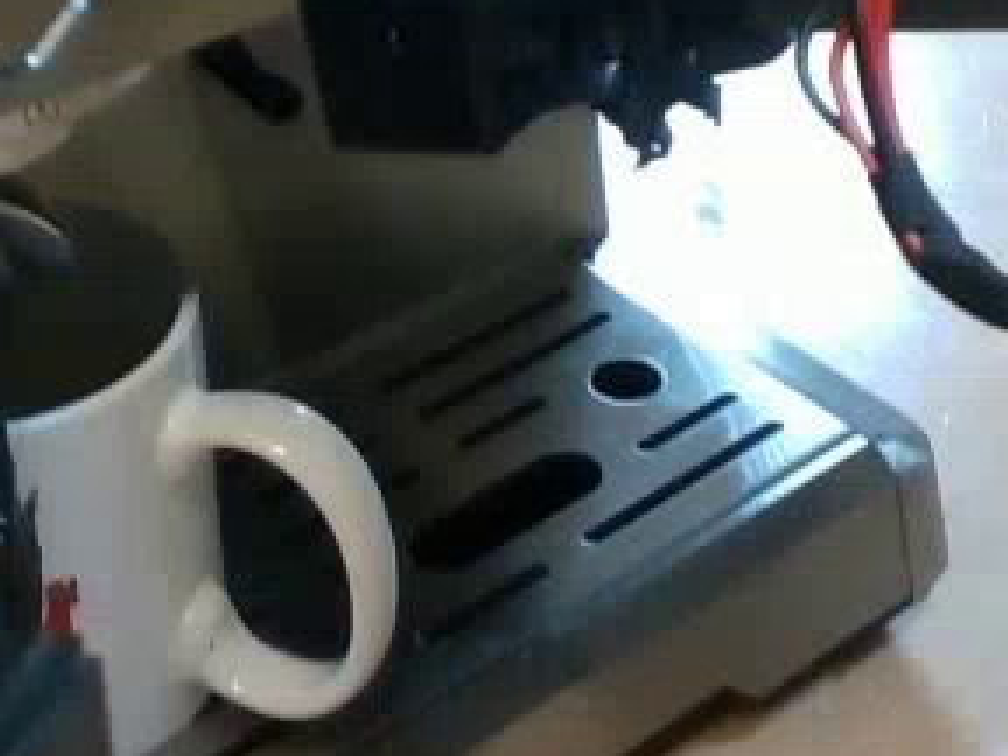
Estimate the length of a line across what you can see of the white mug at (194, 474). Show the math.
Real span ≈ 10.0 cm
Edge pixels: (137, 229), (250, 709)
Span in pixels = sqrt((250 - 137)^2 + (709 - 229)^2) = 493 px
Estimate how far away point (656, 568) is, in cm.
48.4
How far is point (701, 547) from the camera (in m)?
0.49
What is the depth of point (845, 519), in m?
0.51
